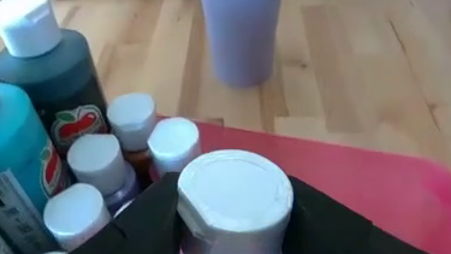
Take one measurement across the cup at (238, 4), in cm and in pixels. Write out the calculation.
True span ~ 6.5 cm
Edge pixels: (202, 4), (279, 4)
Span in the image = 279 - 202 = 77 px
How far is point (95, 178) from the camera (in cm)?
19.2
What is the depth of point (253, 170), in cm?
9.3
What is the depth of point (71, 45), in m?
0.20
